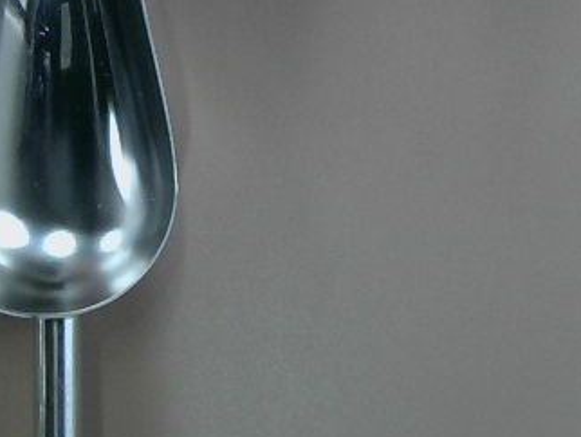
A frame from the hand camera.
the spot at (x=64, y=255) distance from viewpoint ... 341mm
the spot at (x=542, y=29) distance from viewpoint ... 357mm
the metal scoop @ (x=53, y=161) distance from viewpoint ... 339mm
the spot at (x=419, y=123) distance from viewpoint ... 367mm
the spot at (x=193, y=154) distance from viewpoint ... 370mm
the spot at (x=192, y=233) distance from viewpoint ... 377mm
